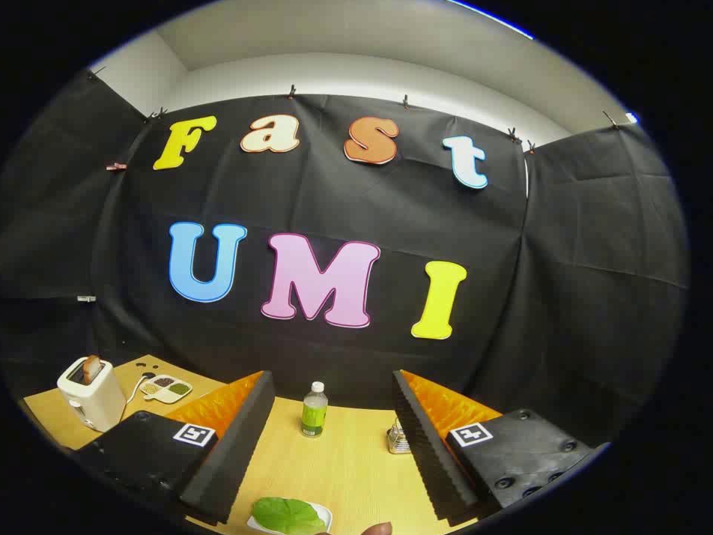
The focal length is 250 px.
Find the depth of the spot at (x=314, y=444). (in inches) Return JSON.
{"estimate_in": 18.8}
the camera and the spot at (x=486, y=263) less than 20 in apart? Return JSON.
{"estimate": false}
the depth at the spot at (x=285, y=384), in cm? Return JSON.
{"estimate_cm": 75.5}
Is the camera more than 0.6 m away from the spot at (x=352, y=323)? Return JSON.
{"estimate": true}
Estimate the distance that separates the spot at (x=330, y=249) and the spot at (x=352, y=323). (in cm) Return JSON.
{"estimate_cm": 28.2}
